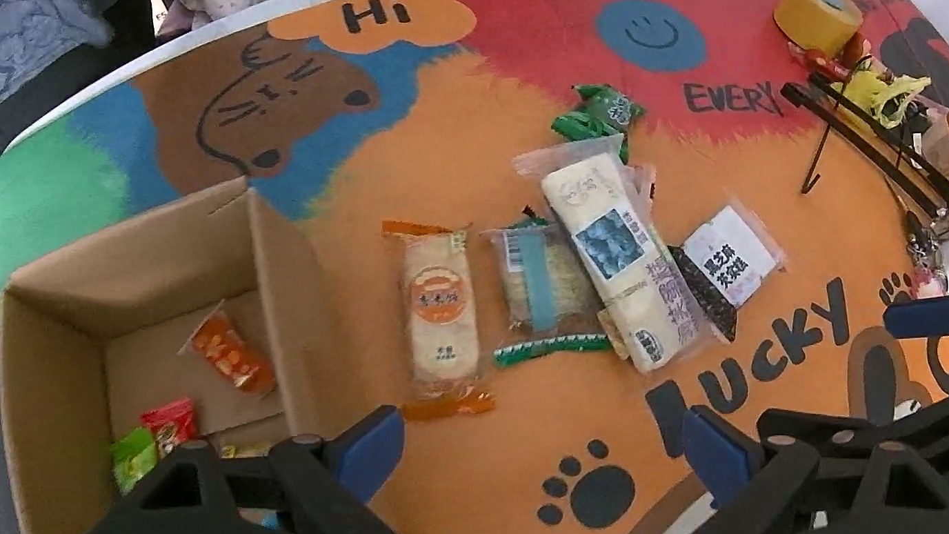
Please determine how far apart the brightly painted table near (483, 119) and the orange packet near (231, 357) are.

21.2 centimetres

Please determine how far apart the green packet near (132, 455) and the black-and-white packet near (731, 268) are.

34.7 centimetres

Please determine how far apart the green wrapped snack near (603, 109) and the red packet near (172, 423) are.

30.5 centimetres

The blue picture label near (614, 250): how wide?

2.6 centimetres

